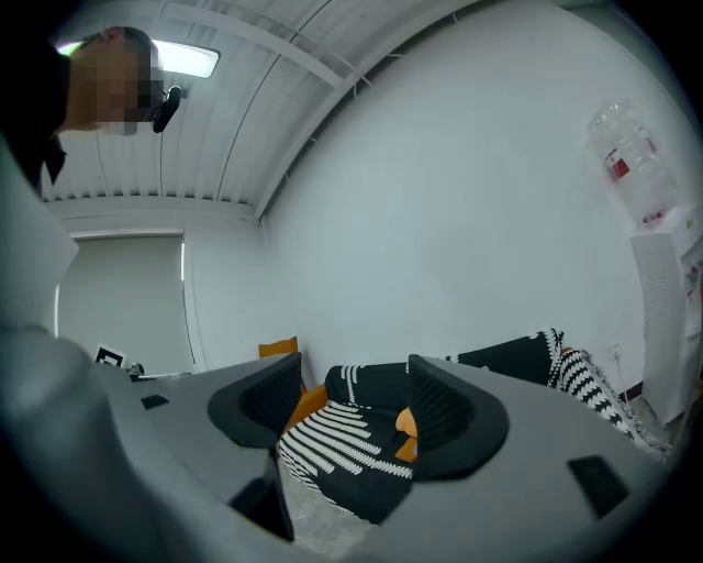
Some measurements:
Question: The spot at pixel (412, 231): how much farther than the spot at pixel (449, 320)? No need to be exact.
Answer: 11 centimetres

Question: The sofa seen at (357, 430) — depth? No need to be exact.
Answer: 75 centimetres

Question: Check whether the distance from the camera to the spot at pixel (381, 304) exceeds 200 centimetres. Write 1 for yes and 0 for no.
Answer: 0

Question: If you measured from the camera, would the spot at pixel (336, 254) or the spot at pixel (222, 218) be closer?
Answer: The spot at pixel (336, 254)

